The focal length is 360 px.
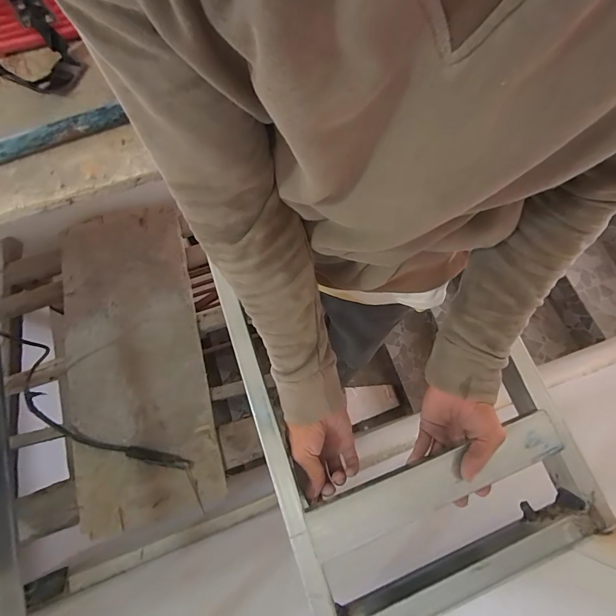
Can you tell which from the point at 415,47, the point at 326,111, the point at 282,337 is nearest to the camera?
the point at 415,47

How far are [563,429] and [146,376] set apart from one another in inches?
45.26

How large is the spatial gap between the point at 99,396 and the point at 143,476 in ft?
0.962

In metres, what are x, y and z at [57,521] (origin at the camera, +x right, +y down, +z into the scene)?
(-0.728, 0.621, 1.043)

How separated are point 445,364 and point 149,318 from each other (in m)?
1.124

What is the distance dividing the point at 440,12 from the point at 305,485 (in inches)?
18.24

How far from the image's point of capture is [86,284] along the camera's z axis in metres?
1.274

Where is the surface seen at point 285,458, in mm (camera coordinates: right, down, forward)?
(-27, 183, 436)

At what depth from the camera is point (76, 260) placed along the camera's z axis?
1291mm

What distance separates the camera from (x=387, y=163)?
24.8 cm

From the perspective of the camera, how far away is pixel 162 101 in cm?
22.5

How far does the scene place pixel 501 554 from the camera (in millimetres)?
417

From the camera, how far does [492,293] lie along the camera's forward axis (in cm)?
38.6

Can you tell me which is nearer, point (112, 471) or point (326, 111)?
point (326, 111)

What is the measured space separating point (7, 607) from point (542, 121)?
2.139 ft

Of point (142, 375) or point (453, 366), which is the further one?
point (142, 375)

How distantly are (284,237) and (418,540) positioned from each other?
521 mm

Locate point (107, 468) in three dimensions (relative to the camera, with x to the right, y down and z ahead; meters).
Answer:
(-0.629, 0.502, 1.124)

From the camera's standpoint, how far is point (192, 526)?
47.83 inches

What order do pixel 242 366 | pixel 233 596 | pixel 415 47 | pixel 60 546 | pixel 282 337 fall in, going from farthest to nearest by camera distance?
pixel 60 546 → pixel 233 596 → pixel 242 366 → pixel 282 337 → pixel 415 47

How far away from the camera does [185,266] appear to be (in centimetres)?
137.6

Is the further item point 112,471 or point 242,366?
point 112,471

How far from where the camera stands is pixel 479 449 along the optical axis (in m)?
0.413
